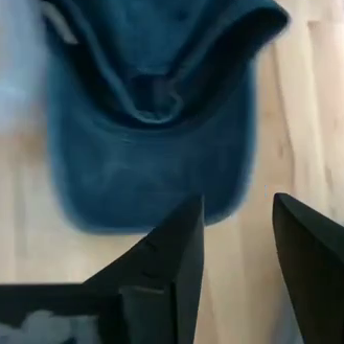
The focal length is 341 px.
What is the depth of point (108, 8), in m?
0.244
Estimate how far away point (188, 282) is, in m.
0.071
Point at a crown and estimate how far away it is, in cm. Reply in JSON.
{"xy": [145, 92], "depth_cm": 26.6}
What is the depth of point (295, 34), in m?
0.330
